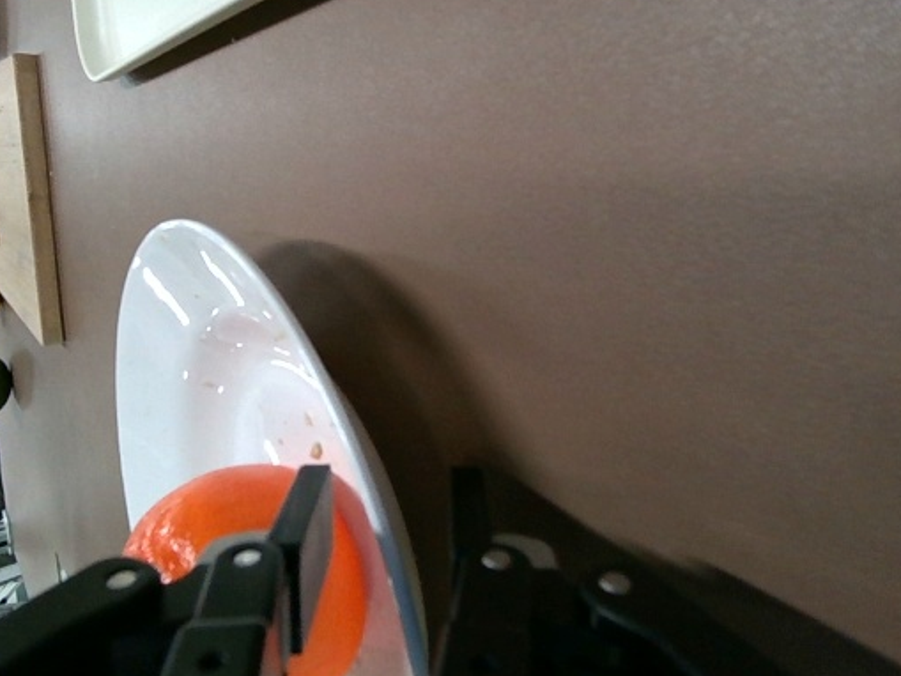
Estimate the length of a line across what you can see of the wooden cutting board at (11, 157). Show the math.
Physical size: about 23.6 cm
Opposite edges: (2, 61), (27, 326)
Apparent size = sqrt((27 - 2)^2 + (326 - 61)^2) = 266 px
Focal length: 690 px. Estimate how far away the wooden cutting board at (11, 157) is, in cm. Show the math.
Depth = focal length * physical size / apparent size = 690 * 23.6 / 266 = 61.2 cm
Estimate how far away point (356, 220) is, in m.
0.191
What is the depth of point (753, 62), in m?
0.101
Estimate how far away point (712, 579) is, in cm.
11.6
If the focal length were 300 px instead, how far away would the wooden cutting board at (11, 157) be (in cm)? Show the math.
Depth = focal length * physical size / apparent size = 300 * 23.6 / 266 = 26.6 cm
